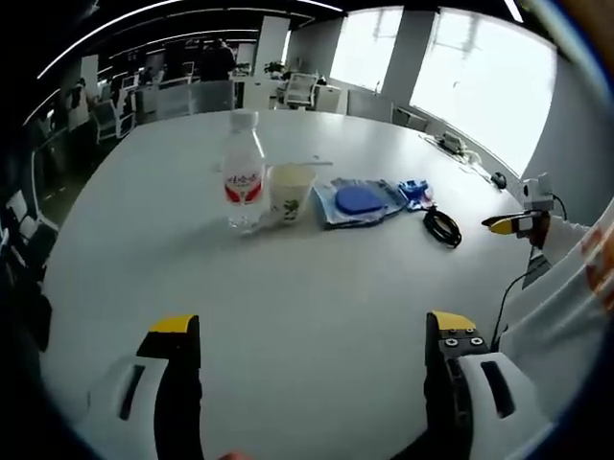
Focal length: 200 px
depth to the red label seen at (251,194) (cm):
24.3
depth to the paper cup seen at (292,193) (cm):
27.3
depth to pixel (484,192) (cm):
74.9
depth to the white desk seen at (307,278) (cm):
26.0
